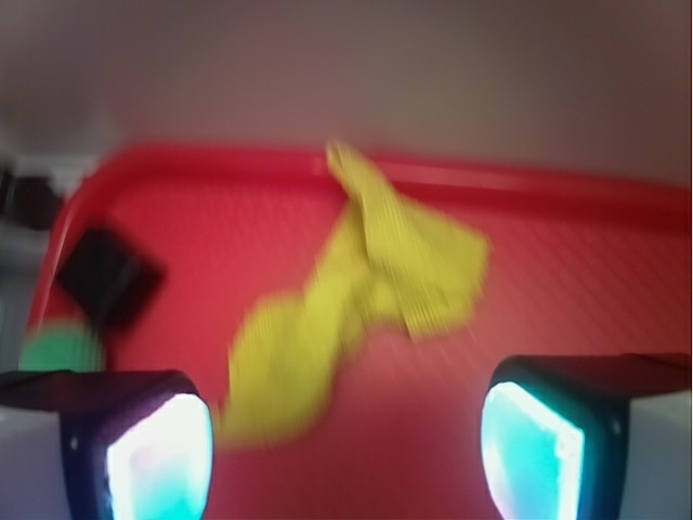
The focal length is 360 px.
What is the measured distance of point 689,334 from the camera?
0.495 feet

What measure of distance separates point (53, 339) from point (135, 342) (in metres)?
0.039

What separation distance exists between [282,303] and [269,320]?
10 mm

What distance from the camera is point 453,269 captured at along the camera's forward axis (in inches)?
6.15

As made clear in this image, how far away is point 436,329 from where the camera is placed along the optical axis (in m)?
0.167

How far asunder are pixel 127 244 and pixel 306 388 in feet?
0.393

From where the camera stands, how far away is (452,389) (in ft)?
0.527

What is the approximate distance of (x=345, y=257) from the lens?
16.0 cm

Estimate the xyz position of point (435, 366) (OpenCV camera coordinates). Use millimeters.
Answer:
(49, 47, 164)

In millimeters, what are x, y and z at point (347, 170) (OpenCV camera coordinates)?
(8, -41, 156)

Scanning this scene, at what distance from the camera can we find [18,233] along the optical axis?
8.69 inches

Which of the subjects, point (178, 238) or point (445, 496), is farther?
point (178, 238)

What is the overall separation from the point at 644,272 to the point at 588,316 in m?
0.038

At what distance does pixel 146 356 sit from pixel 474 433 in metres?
0.166

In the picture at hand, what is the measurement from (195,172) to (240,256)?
0.057 metres

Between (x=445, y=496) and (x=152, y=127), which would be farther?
(x=152, y=127)

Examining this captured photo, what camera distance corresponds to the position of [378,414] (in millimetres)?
162

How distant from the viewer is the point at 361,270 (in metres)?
0.152

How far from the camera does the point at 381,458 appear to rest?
0.518ft

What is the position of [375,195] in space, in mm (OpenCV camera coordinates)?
(19, -29, 151)
